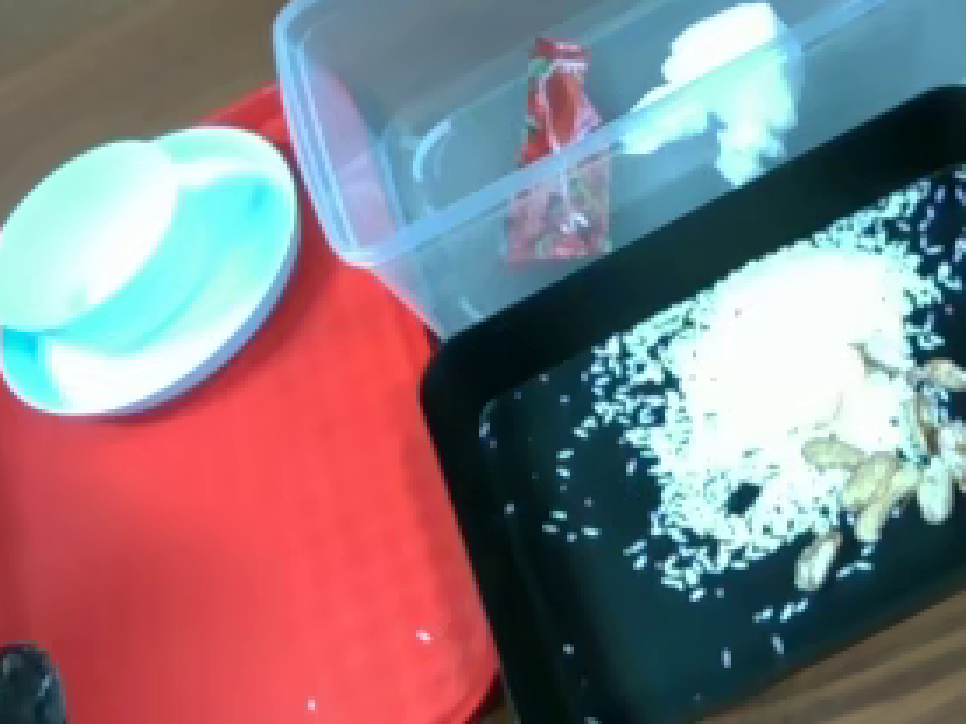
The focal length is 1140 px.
Operator: If you guide a person facing the camera toward the cup by clock directions, with 12 straight ahead, is it closer to 3 o'clock or 9 o'clock?
Robot: 3 o'clock
Operator: A card covers exactly one half of the image, right or left. Which half must it be if the part of the red tray at x=211, y=547 is hidden?
Robot: Left
